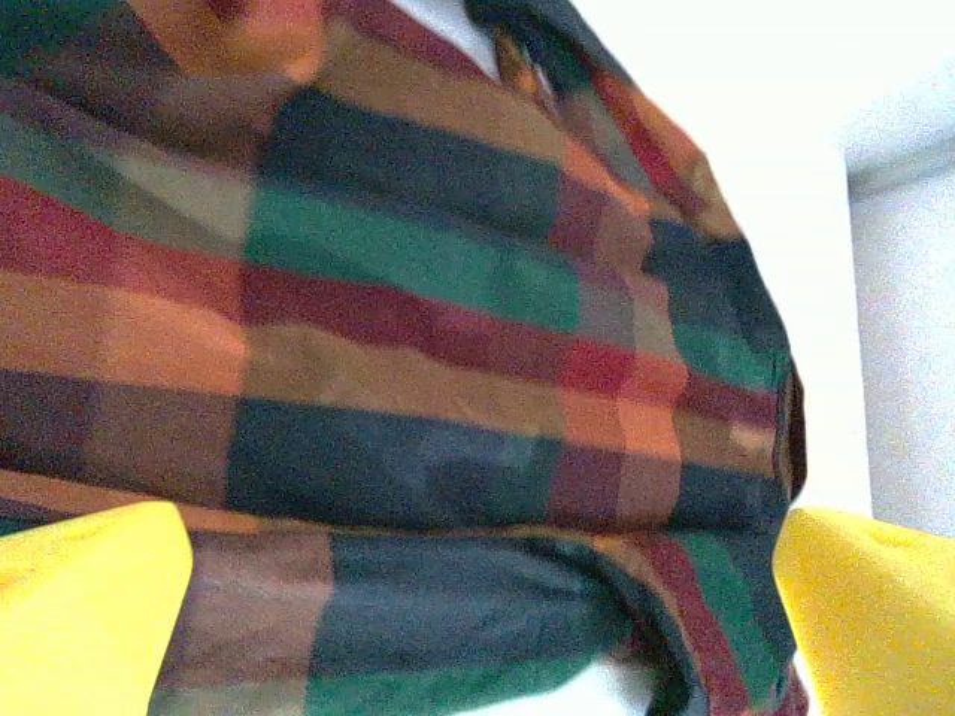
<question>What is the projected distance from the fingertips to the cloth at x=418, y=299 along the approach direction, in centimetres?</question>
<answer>20.9</answer>
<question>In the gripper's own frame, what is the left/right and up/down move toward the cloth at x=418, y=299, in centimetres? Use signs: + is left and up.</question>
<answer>+3.4, -5.1</answer>
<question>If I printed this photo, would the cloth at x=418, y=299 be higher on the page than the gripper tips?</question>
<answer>yes</answer>
